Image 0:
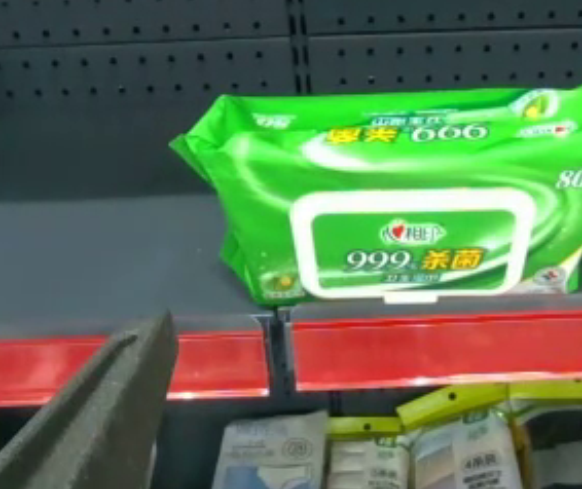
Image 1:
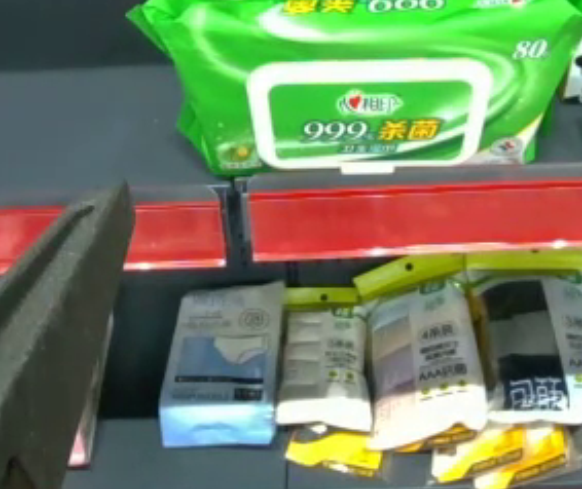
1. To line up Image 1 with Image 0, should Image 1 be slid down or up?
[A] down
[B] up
[A]
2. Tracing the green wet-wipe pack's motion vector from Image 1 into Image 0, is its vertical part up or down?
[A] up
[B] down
[B]
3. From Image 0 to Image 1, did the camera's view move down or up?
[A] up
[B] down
[B]
